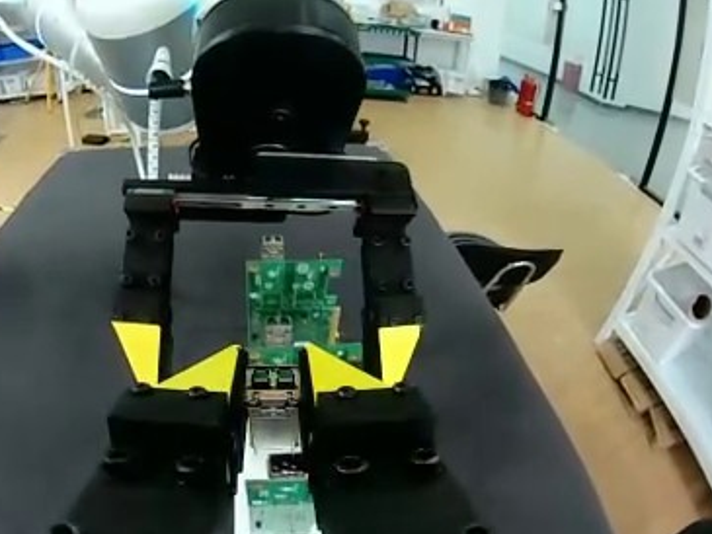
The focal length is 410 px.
What's the depth to the module seen at (272, 392)? Report lengths in metres. Format: JSON
Answer:
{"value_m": 0.117}
Which is farther out, the spot at (2, 361) or the spot at (406, 147)? Format: JSON
Answer:
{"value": "spot at (406, 147)"}
what depth is the spot at (69, 388) at
Report lengths in metres. Format: JSON
Answer:
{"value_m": 0.306}
